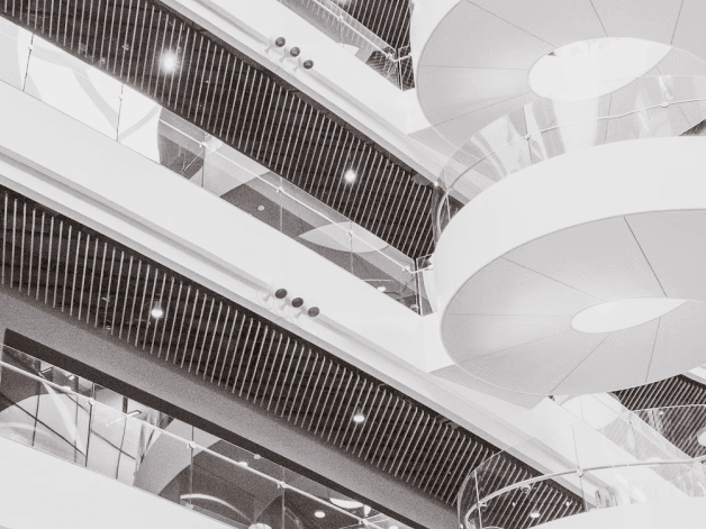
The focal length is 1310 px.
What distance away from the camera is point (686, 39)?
35.2ft

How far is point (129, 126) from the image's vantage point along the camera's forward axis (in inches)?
461

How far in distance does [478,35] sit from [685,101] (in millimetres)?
2659

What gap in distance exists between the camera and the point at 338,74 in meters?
13.8

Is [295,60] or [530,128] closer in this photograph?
[530,128]

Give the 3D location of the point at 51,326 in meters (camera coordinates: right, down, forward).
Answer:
(-2.62, 0.54, 11.48)

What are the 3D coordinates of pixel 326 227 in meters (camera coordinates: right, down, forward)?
(-0.25, -0.36, 12.85)

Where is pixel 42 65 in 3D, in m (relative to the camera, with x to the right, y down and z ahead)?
(-2.63, -1.69, 11.26)

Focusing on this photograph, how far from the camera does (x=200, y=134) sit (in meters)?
12.6

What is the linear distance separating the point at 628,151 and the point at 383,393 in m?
4.91

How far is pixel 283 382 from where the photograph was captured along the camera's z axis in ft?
41.1

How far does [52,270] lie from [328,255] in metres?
2.71

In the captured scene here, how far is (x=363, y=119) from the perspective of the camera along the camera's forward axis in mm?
13941

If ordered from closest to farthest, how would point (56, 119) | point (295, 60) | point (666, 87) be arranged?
point (666, 87)
point (56, 119)
point (295, 60)

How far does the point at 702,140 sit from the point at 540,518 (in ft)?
8.84

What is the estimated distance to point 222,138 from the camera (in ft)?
46.6

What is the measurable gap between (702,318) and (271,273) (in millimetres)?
3839

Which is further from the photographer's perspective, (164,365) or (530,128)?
(164,365)

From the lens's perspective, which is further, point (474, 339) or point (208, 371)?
point (208, 371)

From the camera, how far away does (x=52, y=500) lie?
30.2ft

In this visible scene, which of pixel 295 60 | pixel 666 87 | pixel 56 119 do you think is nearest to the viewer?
pixel 666 87

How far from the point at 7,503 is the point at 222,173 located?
4.40 m

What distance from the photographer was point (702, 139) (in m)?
8.37
